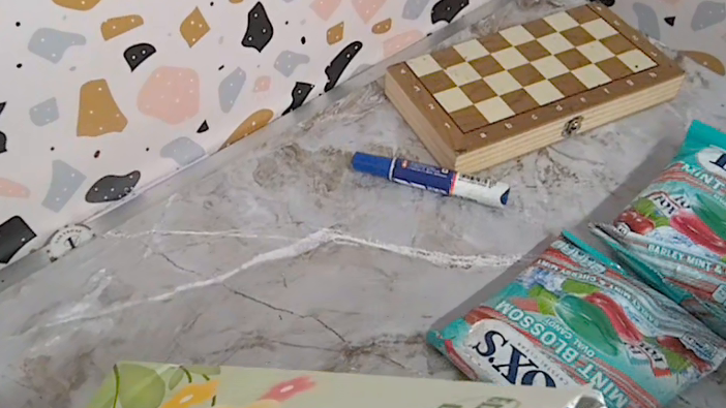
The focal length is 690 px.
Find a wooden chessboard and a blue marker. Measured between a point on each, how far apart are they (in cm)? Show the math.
Wooden chessboard: pixel (508, 92), depth ≈ 60.9 cm
Blue marker: pixel (412, 174), depth ≈ 57.1 cm
Difference across the image ≈ 11.3 cm
Depth difference = 60.9 - 57.1 = 3.8 cm
Distance = √(difference across the image² + depth difference²) = √(11.3² + 3.8²) = 11.9 cm
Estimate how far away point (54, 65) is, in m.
0.494
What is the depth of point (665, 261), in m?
0.490
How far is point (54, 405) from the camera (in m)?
0.460
